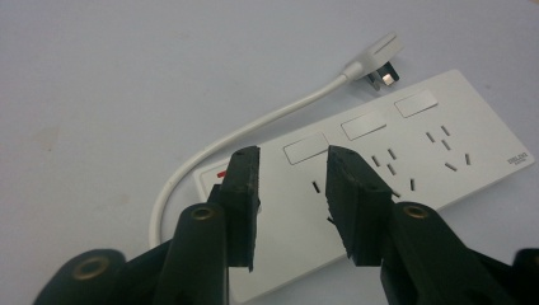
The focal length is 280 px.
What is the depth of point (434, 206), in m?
0.169
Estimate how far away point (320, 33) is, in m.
0.257
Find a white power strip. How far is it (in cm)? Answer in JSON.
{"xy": [429, 135], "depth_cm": 18.7}
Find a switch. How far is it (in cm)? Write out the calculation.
Position in the image: (309, 146)
Opposite edges: (288, 156), (325, 140)
Apparent size = sqrt((325 - 288)^2 + (156 - 140)^2) = 40 px
Actual size: about 2.8 cm
Distance = focal length * actual size / apparent size = 280 * 2.8 / 40 = 19.6 cm
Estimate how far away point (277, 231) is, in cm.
16.5
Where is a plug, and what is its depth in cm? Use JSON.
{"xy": [369, 66], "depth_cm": 20.9}
